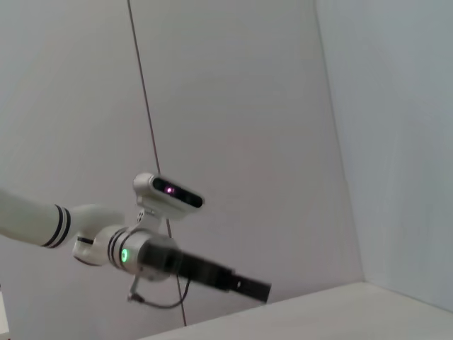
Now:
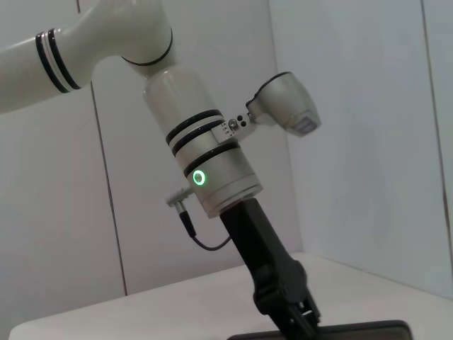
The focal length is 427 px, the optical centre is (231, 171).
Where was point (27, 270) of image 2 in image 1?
[92, 299]
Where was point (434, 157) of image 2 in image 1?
out of view
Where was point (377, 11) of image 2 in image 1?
[436, 37]
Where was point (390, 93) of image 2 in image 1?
out of view
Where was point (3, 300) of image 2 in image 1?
[70, 328]
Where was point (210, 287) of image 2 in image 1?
[269, 321]
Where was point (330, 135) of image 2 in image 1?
[390, 163]
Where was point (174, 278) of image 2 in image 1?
[232, 308]
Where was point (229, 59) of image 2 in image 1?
[282, 88]
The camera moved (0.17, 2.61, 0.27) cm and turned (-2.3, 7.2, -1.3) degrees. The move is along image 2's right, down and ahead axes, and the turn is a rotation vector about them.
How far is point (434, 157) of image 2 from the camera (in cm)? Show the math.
Same point in image 1: out of view, so can't triangulate
Depth ≈ 60.8 cm
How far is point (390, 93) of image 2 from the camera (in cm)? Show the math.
Same point in image 1: out of view, so can't triangulate
Depth ≈ 66.3 cm
